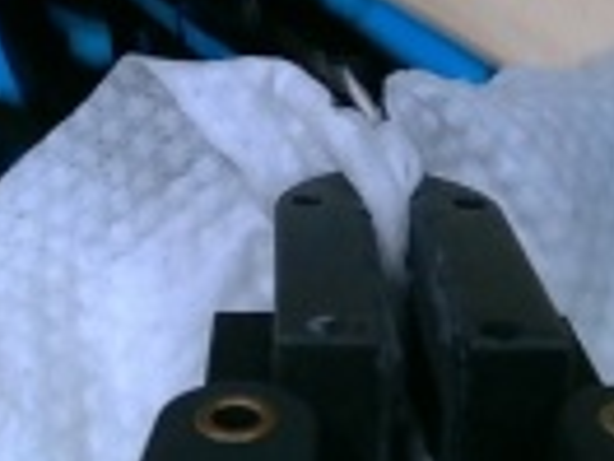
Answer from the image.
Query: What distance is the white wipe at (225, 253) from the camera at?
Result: I'd estimate 9.5 cm.
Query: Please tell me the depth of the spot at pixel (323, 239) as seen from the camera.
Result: The camera is 8.6 cm from the spot at pixel (323, 239).
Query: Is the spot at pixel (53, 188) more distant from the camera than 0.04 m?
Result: Yes
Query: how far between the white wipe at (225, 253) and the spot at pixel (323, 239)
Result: Around 1.3 cm, point to point.
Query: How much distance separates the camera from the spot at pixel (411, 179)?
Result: 9.8 cm, roughly.
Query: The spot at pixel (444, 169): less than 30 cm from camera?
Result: Yes
